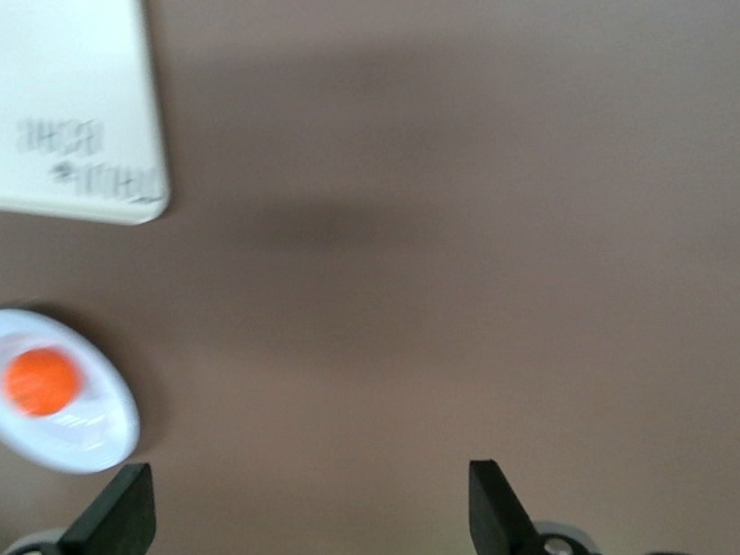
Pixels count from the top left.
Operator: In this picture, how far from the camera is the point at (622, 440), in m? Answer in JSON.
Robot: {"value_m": 0.466}
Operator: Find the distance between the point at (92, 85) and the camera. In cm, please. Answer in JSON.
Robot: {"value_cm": 42.9}
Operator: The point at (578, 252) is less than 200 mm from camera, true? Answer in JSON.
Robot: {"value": false}
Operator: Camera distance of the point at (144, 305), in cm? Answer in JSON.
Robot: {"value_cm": 52.6}
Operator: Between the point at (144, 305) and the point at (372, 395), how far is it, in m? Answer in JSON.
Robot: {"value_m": 0.242}
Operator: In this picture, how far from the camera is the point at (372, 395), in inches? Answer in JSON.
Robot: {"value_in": 20.0}
